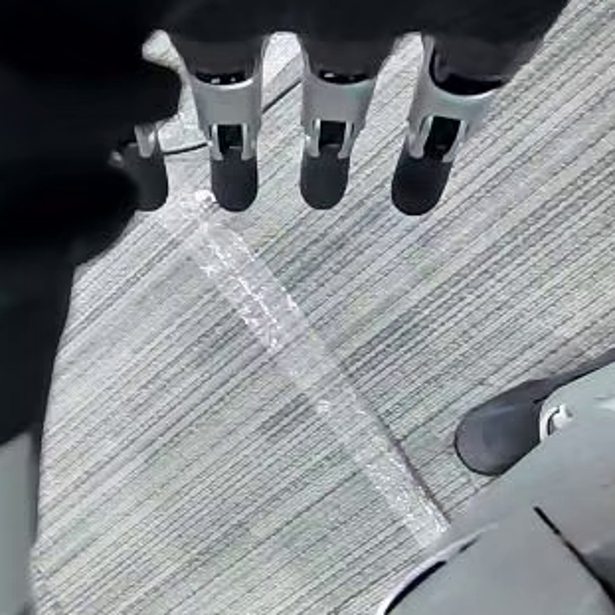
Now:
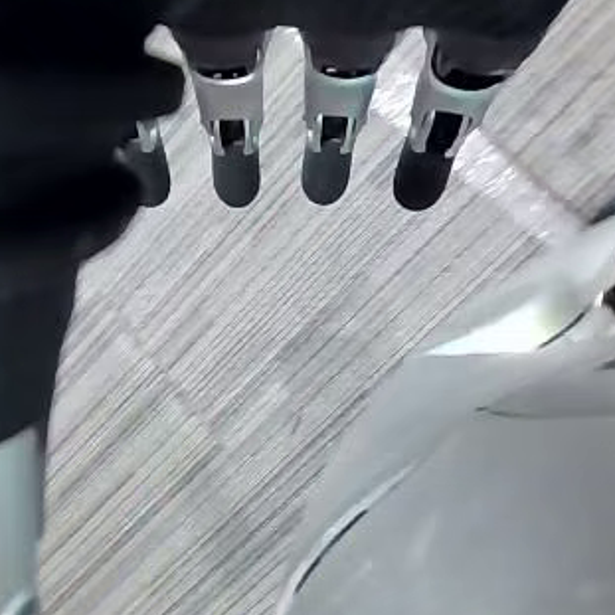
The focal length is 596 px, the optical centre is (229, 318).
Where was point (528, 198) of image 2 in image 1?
[401, 487]
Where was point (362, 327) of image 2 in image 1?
[237, 579]
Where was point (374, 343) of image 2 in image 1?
[247, 597]
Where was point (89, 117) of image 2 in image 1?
on the gripper
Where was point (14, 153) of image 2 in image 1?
on the gripper
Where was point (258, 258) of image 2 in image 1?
[147, 487]
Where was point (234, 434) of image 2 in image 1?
out of view
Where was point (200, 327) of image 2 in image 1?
[86, 543]
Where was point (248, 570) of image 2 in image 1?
out of view
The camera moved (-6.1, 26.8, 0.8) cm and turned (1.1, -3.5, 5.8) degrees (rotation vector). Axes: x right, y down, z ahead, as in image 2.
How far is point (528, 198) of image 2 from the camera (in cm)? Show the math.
Match in image 1: (401, 487)
Lens distortion: small
Corrected for the turn = (401, 487) rotated by (-1.1, 3.5, -5.8) degrees = (460, 482)
Parallax in y = 482 - 198 = 284 px
Pixels from centre = 482 - 318 = 164 px
Depth = (focal length * move down - pixels from centre * move ahead) / parallax = (596 * 26.8 - 164 * 0.8) / 284 = (15972.8 - 131.2) / 284 = 15841.6 / 284 = 55.8 cm
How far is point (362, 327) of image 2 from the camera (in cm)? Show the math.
Match in image 1: (237, 579)
Lens distortion: small
Corrected for the turn = (237, 579) rotated by (-1.1, 3.5, -5.8) degrees = (301, 590)
Parallax in y = 590 - 327 = 263 px
Pixels from centre = 590 - 318 = 272 px
Depth = (focal length * move down - pixels from centre * move ahead) / parallax = (596 * 26.8 - 272 * 0.8) / 263 = (15972.8 - 217.6) / 263 = 15755.2 / 263 = 59.9 cm
